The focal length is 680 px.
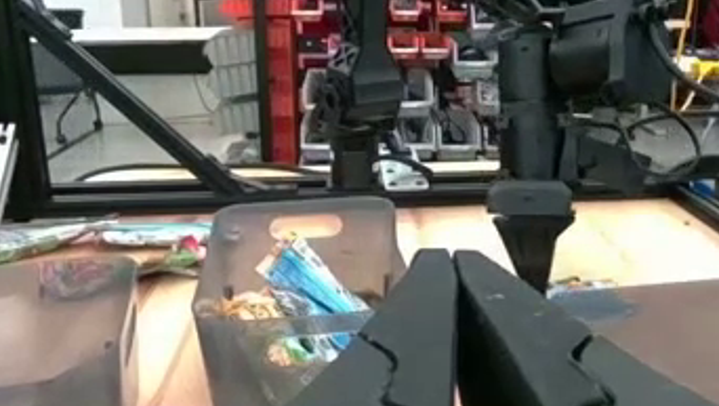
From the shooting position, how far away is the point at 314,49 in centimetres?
251.8

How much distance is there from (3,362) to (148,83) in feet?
14.337

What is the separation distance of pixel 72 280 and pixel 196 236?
181 mm

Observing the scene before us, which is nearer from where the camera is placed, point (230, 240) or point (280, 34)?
point (230, 240)

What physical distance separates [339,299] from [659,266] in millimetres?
301

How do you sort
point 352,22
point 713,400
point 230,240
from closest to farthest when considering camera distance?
point 713,400
point 230,240
point 352,22

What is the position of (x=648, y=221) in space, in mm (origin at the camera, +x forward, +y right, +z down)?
(704, 303, 19)

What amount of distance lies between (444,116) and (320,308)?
6.851 ft

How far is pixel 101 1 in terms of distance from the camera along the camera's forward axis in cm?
469.7

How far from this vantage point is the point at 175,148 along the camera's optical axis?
0.751 m

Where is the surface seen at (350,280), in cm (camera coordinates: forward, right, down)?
(53.9, -0.7, 6.0)

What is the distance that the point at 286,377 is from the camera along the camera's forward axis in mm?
380

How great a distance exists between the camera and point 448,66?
2.369m

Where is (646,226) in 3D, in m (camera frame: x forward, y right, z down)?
(0.691, 0.295, 0.023)

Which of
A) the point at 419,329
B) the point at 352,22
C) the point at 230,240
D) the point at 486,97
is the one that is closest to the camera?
the point at 419,329

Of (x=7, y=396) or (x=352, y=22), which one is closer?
(x=7, y=396)

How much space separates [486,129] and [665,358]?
210.7 cm

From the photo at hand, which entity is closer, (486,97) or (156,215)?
(156,215)

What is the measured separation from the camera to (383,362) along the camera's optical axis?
0.227 feet

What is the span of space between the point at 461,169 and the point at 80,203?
454 mm

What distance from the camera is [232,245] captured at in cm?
53.9

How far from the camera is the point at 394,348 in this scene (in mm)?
72

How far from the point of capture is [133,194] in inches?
30.84
